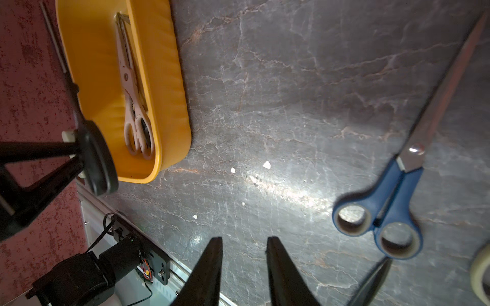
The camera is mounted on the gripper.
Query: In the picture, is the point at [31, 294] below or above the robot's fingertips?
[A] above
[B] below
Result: B
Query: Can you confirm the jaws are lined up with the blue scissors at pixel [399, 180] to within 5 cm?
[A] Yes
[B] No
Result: B
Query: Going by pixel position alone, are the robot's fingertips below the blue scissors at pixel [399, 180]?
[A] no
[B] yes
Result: B
